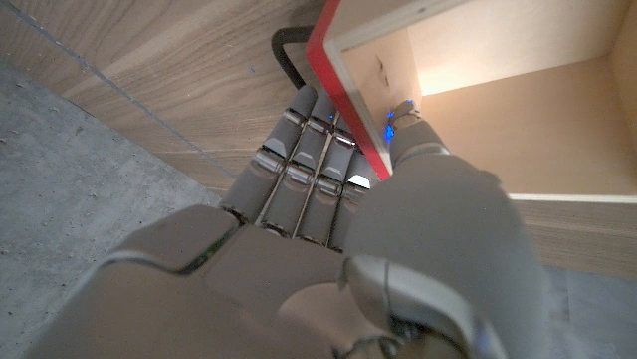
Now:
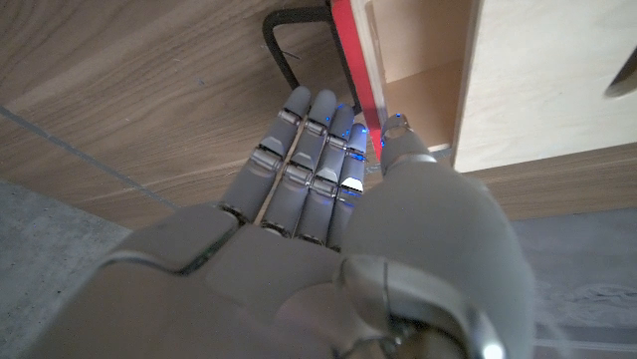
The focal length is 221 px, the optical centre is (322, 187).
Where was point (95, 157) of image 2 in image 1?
[166, 121]
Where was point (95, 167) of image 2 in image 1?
[166, 129]
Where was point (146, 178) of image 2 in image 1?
[206, 145]
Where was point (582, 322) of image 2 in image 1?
out of view
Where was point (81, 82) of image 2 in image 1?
[151, 58]
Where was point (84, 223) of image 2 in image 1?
[161, 170]
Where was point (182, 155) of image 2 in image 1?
[235, 132]
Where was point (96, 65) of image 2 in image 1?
[161, 44]
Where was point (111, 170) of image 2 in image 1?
[179, 133]
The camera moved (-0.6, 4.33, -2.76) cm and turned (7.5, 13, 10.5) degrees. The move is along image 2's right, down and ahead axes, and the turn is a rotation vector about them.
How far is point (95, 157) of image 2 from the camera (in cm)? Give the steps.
In image 1: (166, 121)
Lens distortion: small
Without the rotation = (166, 121) rotated by (-7.5, -13, -10.5) degrees = (71, 180)
Shift in x = 71 - 95 = -24 px
Pixels from centre = 71 - 322 = -251 px
Depth = (focal length * move right - pixels from centre * move ahead) / shift = (221 * (-0.6) - (-251) * (-2.76)) / (-24) = (-132.6 - 692.76) / (-24) = -825.36 / (-24) = 34.4 cm
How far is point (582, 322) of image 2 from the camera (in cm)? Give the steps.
In image 1: out of view, so can't triangulate
Depth by eye ≈ 36.2 cm
